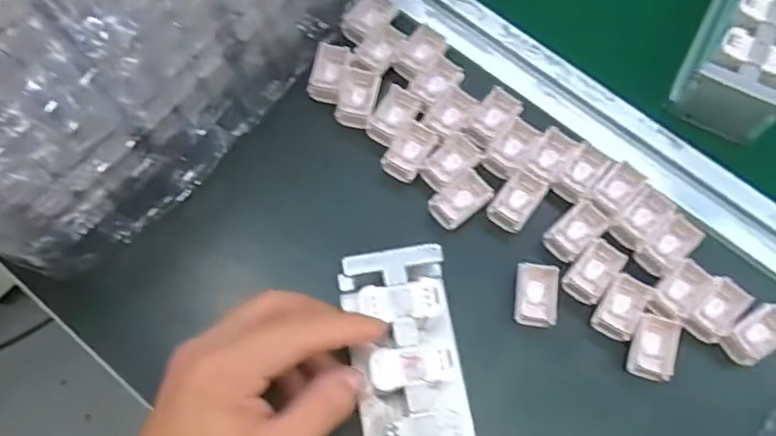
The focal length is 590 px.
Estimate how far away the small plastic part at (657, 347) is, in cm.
33.3
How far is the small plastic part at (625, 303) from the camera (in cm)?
33.9
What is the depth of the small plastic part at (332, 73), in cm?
38.3
